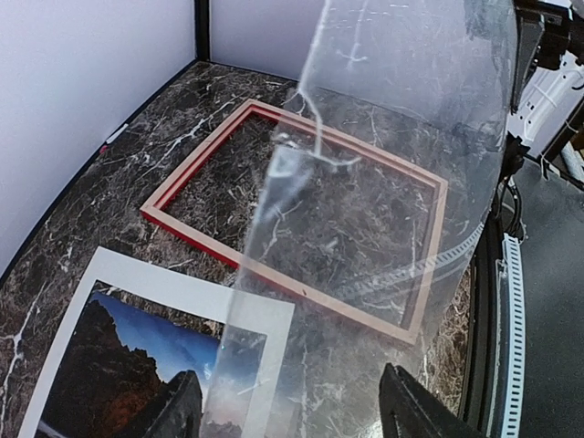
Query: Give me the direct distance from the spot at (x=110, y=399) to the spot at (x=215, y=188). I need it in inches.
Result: 13.8 in.
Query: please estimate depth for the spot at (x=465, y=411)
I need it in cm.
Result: 32.7 cm.
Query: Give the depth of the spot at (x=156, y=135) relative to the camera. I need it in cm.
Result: 55.8 cm.
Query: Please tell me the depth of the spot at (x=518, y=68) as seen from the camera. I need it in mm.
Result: 179 mm.
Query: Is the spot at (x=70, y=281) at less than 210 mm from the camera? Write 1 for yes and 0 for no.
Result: 0
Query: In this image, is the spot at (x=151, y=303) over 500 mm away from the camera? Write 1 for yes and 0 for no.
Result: 0
